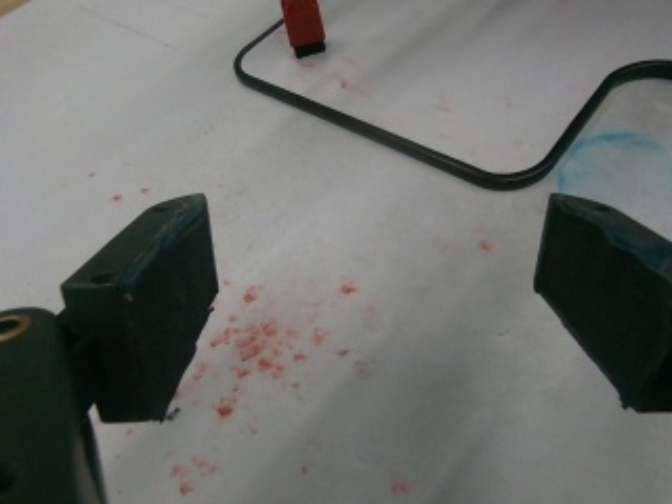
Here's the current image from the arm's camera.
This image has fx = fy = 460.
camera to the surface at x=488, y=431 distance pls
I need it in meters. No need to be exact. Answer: Somewhere near 0.11 m.
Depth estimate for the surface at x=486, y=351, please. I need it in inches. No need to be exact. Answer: 5 in.
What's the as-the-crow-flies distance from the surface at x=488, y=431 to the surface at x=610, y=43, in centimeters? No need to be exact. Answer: Best guess: 16 cm.
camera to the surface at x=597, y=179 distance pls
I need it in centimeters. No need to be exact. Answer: It's 15 cm away.
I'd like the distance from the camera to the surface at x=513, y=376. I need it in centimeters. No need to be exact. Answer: 12 cm.
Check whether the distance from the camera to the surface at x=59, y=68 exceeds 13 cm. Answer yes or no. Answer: Yes
